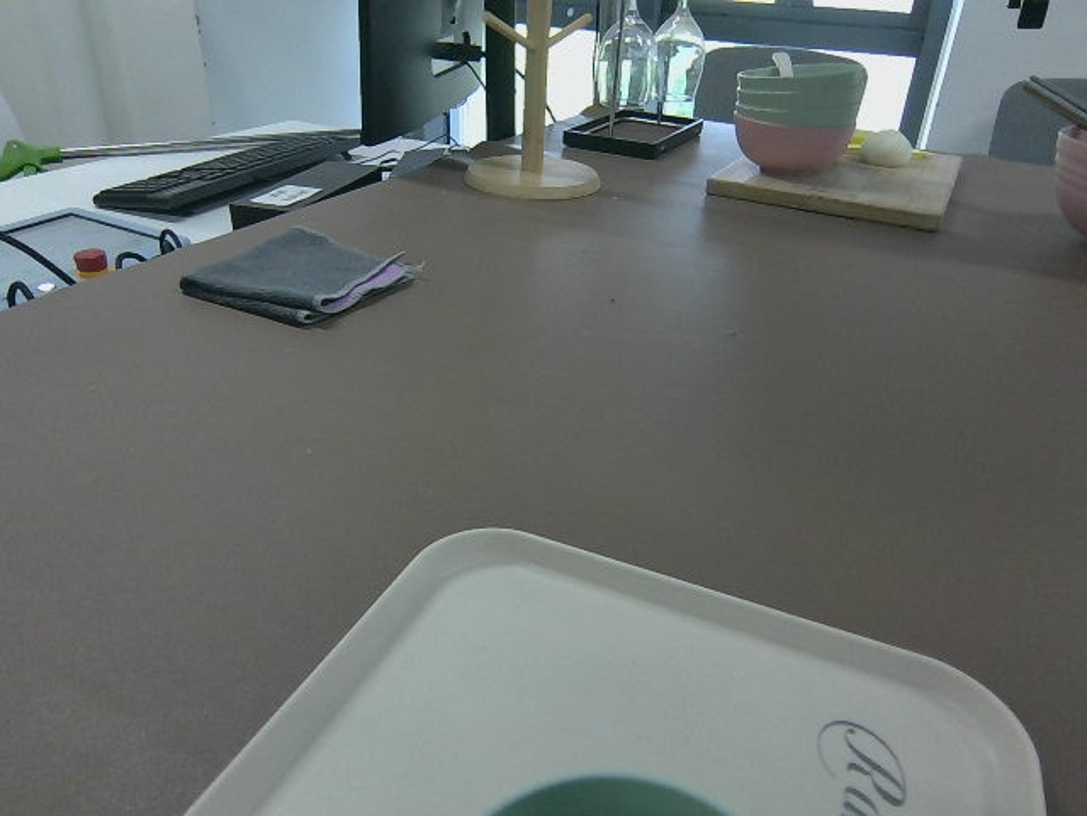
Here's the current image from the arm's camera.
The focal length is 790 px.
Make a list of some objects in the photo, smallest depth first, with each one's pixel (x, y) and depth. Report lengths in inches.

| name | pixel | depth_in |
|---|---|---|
| white tray | [500, 665] | 11.0 |
| gray cloth | [299, 276] | 22.1 |
| pink bowl | [1072, 199] | 28.4 |
| green bowl | [814, 75] | 31.4 |
| green bowl | [812, 99] | 31.8 |
| green bowl | [826, 116] | 32.2 |
| wooden cutting board | [916, 194] | 32.9 |
| pink bowl | [778, 150] | 33.2 |
| black monitor | [411, 75] | 36.2 |
| white egg | [889, 147] | 36.7 |
| black box | [323, 181] | 38.0 |
| black keyboard | [187, 189] | 40.4 |

